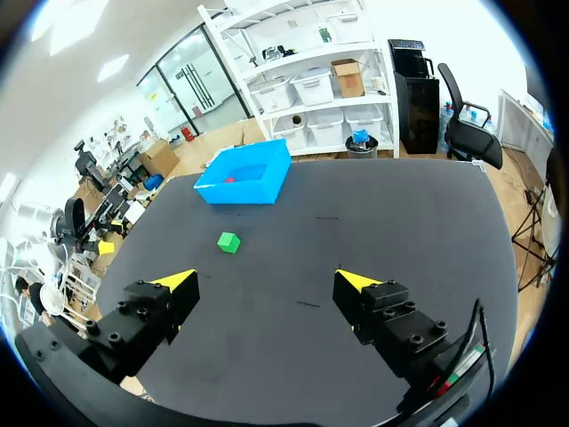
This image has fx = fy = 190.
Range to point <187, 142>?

Estimated at 404.1 centimeters.

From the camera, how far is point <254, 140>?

I'd say 248.3 centimeters.

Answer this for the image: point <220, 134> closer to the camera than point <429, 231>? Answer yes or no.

No.

